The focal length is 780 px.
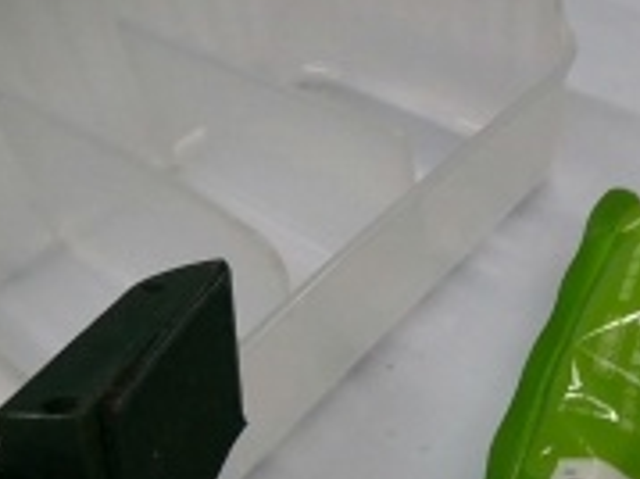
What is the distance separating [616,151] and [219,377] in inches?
9.03

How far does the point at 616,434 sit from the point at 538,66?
0.145 meters

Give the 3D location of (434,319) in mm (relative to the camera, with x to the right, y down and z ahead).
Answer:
(35, 25, 234)

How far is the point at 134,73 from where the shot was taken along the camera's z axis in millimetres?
286

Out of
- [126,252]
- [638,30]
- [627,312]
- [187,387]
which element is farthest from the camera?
[638,30]

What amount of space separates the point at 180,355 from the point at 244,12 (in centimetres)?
24.9

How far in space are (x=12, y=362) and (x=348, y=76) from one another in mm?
170

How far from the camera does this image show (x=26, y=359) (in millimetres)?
251

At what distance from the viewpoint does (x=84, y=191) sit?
0.829ft

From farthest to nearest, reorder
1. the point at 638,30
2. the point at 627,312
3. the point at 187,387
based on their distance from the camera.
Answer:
1. the point at 638,30
2. the point at 627,312
3. the point at 187,387

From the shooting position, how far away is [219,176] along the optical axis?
0.296 meters

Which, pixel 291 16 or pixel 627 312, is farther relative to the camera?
pixel 291 16

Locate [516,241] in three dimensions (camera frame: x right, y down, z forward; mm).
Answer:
(66, 1, 253)

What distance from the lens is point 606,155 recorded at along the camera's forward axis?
279mm

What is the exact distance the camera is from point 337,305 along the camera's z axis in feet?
0.638

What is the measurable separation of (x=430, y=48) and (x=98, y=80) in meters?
0.118

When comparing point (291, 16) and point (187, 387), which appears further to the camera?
point (291, 16)

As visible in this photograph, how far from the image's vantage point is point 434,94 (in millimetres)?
307

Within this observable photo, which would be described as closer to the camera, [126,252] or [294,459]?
[294,459]

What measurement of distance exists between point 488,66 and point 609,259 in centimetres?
11.2

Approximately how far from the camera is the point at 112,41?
277mm

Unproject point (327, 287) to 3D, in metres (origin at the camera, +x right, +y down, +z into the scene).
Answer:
(0.002, 0.011, 0.185)

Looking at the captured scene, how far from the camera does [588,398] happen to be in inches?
6.49
